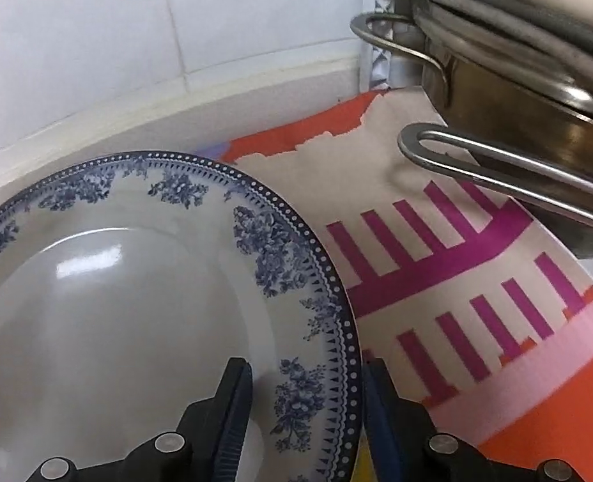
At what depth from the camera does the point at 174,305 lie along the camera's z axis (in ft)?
0.47

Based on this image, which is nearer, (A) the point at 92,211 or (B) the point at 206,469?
(B) the point at 206,469

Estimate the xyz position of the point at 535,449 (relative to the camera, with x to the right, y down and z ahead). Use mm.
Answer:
(105, 90, 132)

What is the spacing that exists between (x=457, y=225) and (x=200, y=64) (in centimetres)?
20.0

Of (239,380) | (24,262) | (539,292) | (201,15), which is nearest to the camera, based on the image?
(239,380)

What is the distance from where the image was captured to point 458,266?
20.1 centimetres

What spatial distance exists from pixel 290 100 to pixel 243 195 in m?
0.15

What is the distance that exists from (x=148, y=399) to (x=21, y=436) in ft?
0.20

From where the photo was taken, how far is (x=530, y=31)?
13.4 centimetres

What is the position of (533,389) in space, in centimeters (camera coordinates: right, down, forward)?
(11.1, 6.8, 15.1)

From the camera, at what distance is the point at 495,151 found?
15.8 centimetres

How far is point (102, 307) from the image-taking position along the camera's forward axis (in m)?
0.15

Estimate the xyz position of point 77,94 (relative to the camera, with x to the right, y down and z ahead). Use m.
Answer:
(-0.147, -0.100, 0.223)

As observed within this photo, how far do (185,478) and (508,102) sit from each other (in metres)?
0.20

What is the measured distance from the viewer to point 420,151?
156mm

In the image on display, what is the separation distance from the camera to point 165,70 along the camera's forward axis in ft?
0.79

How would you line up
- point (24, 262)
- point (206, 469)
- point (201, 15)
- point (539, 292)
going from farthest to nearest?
point (201, 15), point (539, 292), point (24, 262), point (206, 469)

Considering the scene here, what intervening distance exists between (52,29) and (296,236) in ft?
0.68

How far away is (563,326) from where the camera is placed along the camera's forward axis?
0.554 ft

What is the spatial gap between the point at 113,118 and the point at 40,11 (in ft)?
0.31

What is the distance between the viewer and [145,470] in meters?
0.06

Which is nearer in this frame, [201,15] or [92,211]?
[92,211]

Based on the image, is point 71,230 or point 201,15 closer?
point 71,230
